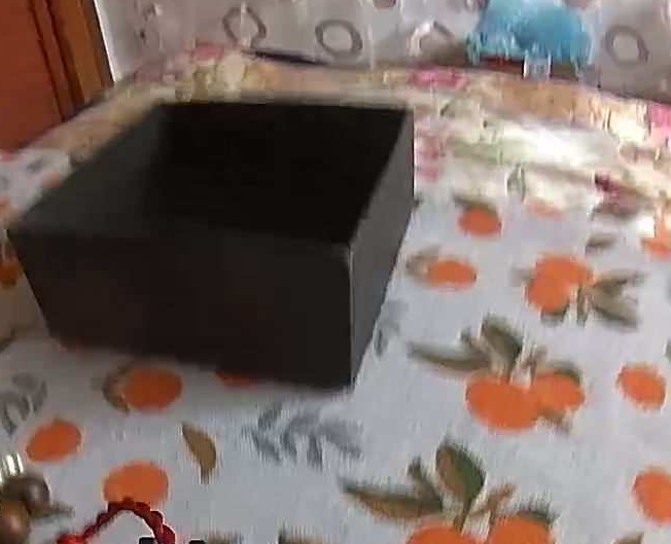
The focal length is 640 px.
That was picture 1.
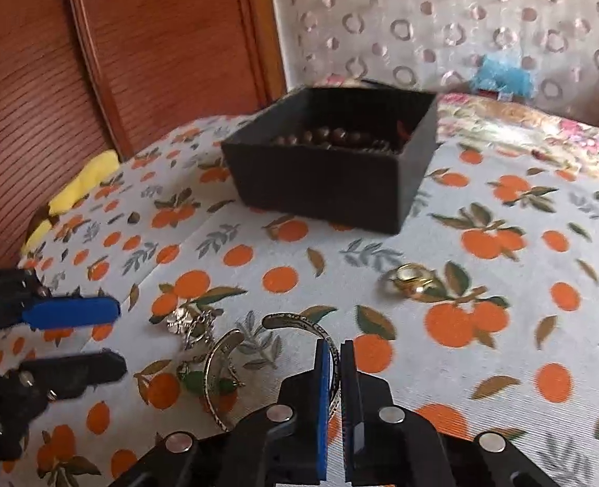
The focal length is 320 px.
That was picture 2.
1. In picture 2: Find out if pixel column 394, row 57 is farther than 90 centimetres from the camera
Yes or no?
Yes.
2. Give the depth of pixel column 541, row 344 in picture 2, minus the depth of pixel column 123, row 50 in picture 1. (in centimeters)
-212.3 centimetres.
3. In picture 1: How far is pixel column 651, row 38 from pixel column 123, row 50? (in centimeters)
185.6 centimetres.
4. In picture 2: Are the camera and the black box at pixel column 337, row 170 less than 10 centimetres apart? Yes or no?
No.
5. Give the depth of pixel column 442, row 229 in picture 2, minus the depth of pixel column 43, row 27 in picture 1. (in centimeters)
-102.3 centimetres.
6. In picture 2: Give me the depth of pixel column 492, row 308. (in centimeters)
14.3 centimetres.
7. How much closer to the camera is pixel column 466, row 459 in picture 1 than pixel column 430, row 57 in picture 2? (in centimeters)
143.3 centimetres.
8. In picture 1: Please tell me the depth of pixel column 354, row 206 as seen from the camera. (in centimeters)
29.8 centimetres.
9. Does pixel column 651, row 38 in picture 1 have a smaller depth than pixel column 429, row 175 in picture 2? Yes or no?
No.
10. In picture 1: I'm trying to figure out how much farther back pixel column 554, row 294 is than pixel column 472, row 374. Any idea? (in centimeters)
3.7 centimetres.
